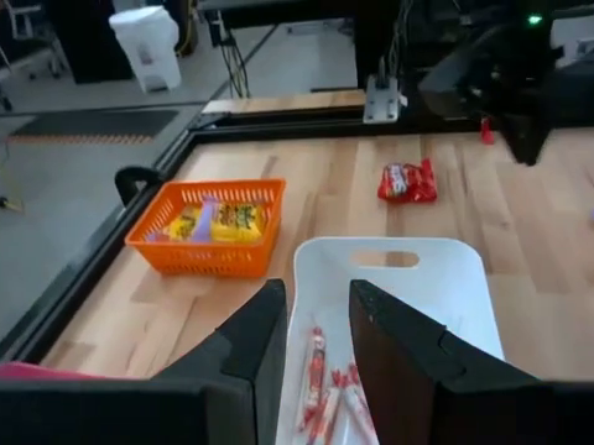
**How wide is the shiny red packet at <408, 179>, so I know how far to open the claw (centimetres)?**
6.1 centimetres or so.

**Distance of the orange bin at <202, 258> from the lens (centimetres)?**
About 40.9 centimetres from the camera.

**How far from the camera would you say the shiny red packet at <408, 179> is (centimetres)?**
The camera is 47.7 centimetres from the shiny red packet at <408, 179>.

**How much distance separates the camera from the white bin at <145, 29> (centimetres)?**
I'd say 322.1 centimetres.

